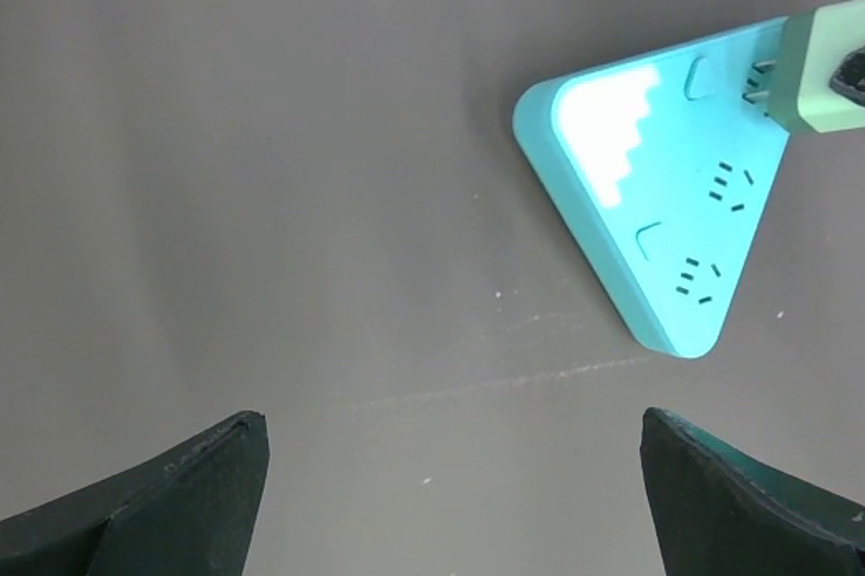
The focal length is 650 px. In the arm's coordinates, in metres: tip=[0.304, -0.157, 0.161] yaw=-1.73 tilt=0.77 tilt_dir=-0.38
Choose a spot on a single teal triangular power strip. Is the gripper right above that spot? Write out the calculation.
Single teal triangular power strip: pixel (638, 211)
Where the gripper would land: (387, 348)
Offset right in the image ≈ 0.100 m
Offset up in the image ≈ 0.059 m
Image right, in the arm's axes = (cos(yaw), sin(yaw)) = (cos(-1.73), sin(-1.73)) = (-0.159, -0.987)
Image up, in the arm's axes = (-sin(yaw), cos(yaw)) = (0.987, -0.159)
Move = offset right × image right + offset up × image up = 0.100 × (-0.159, -0.987) + 0.059 × (0.987, -0.159) = (0.042, -0.108) m
New position = tip + move = (0.304, -0.157) + (0.042, -0.108) = (0.346, -0.265) m
Length of the move = √(0.042² + (-0.108)²) = 0.116 m
Lined up (within 0.02 m)? 0.116 ≥ 0.02, so no
